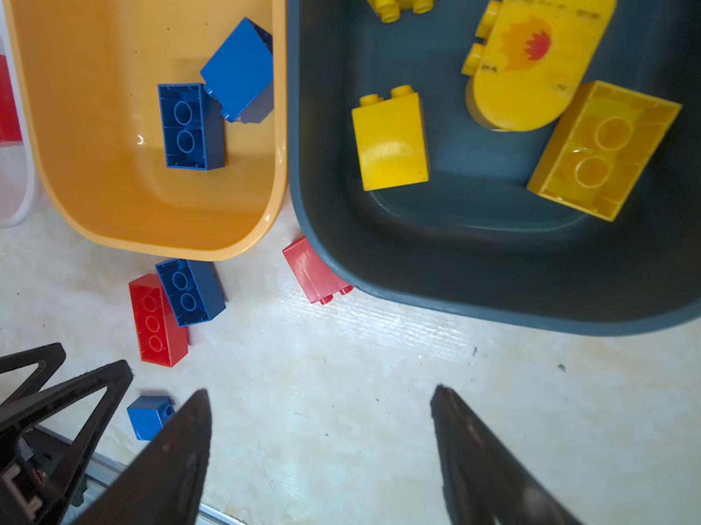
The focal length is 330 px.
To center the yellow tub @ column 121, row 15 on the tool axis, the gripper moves 5 inches to the left and 4 inches up.
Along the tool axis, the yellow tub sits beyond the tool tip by 8 inches.
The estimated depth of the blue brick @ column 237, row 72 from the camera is 7 inches.
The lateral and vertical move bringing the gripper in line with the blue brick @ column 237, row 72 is 2 inches to the left and 3 inches up.
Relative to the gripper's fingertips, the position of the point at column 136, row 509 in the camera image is lower.
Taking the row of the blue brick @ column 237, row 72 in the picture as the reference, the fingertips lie below it.
